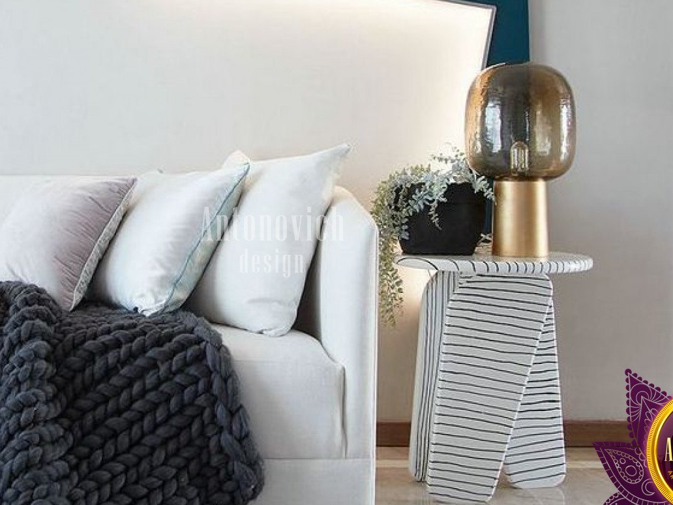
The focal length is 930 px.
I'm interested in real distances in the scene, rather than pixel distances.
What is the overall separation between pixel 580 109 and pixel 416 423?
1108mm

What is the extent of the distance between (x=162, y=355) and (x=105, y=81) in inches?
49.0

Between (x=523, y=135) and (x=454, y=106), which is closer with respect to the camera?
(x=523, y=135)

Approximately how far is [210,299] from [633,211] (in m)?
1.43

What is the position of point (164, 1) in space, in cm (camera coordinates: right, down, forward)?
(-52, -75, 276)

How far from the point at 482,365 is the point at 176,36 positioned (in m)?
1.33

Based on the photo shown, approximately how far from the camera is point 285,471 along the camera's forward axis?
1914 mm

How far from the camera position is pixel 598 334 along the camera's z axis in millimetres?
2907

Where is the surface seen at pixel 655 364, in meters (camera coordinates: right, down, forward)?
(0.97, 0.34, 2.92)

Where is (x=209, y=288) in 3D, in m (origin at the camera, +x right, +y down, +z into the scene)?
(-0.30, 0.08, 2.16)

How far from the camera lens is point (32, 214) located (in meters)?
2.21

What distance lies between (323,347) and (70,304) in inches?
23.3

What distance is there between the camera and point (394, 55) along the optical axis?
2.83 m

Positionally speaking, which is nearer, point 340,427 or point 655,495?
point 340,427

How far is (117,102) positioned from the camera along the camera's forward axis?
276 centimetres

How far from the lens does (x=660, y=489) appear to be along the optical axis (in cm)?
229

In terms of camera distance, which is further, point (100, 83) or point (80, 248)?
point (100, 83)

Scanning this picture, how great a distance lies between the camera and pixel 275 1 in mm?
2794

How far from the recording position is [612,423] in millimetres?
2904

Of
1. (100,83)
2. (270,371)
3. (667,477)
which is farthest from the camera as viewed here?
(100,83)

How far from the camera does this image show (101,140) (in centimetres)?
277

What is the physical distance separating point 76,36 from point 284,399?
1.43 metres

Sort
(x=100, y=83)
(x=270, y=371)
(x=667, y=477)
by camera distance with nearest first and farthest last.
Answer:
1. (x=270, y=371)
2. (x=667, y=477)
3. (x=100, y=83)
